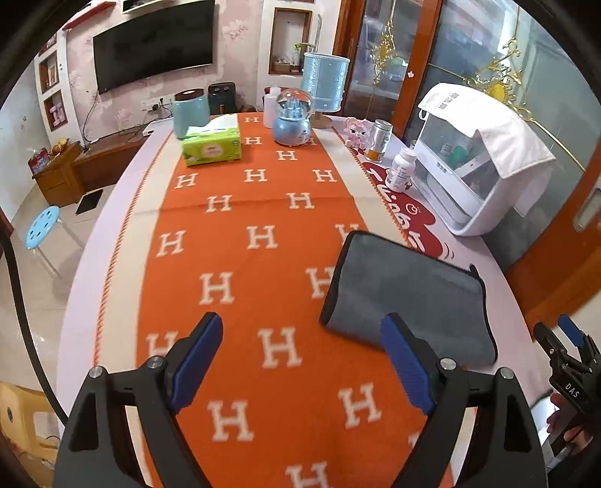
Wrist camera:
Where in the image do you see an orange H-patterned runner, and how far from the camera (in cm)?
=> 259,270, 32 cm
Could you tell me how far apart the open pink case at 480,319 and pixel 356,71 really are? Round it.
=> I can't find the open pink case in this picture.
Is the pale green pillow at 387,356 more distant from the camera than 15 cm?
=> This image doesn't seem to have a pale green pillow in it.
